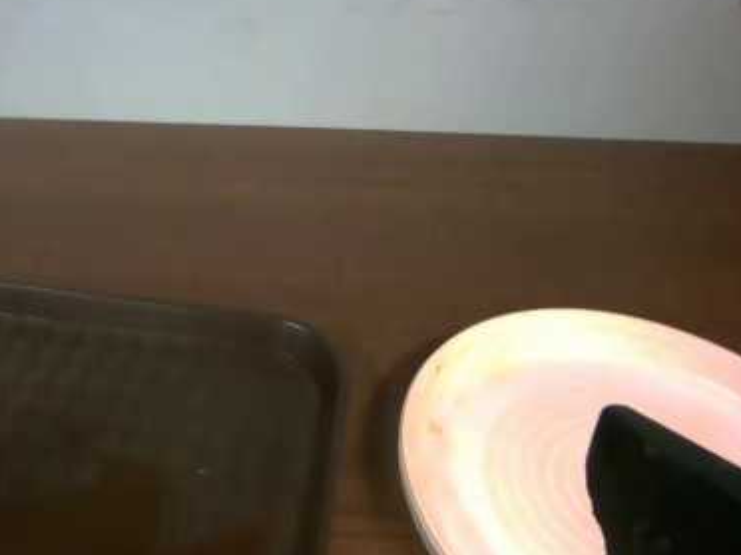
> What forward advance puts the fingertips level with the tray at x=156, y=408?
About 7.0 in.
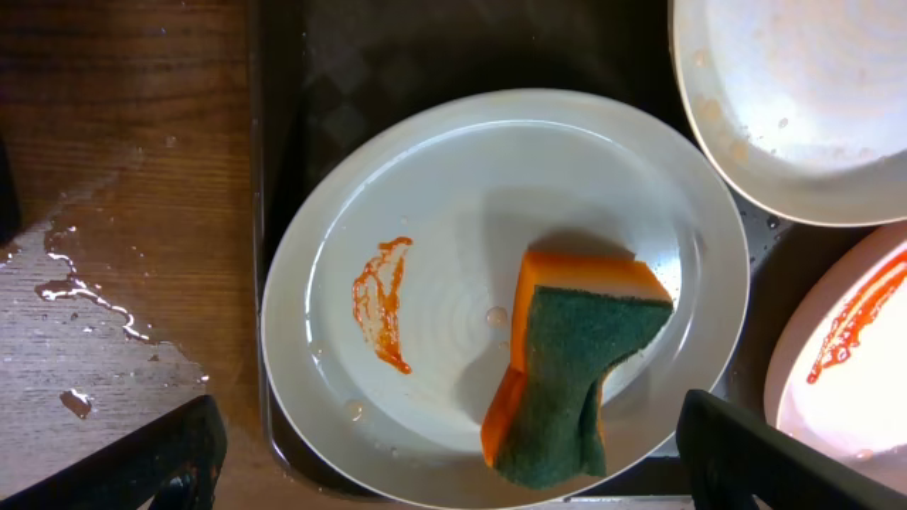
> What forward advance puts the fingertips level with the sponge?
About 2.5 in.
